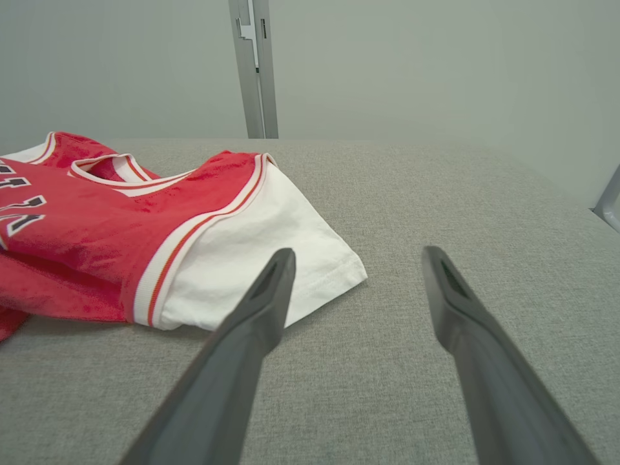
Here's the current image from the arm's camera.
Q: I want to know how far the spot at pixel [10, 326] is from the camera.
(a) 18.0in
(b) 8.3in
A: b
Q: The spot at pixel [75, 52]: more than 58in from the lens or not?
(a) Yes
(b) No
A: b
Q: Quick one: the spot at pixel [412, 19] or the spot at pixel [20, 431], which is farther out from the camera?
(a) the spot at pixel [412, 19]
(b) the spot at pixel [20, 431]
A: a
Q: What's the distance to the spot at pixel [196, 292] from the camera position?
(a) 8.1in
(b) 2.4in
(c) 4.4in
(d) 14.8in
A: a
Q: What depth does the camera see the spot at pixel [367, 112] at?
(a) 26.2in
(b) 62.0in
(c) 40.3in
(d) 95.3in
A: a
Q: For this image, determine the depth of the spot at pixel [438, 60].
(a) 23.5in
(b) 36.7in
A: a
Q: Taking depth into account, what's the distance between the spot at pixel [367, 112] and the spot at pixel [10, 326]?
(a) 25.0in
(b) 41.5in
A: a
